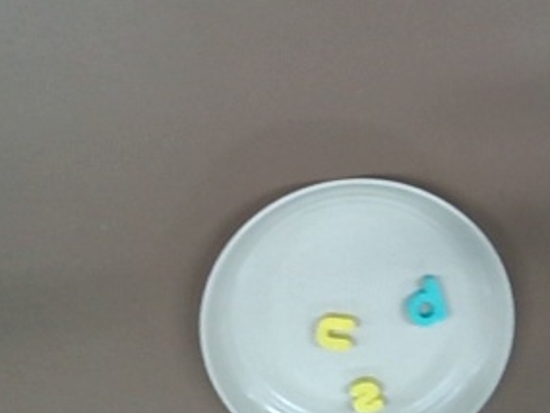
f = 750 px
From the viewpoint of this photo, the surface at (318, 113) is 46.2 centimeters away.
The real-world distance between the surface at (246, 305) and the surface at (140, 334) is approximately 7.5 centimeters.
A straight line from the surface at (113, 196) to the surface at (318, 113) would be 13.9 centimeters long.
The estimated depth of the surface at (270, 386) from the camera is 50.8 centimeters.
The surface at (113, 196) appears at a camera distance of 48.5 centimeters.
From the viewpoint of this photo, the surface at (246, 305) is 49.3 centimeters away.
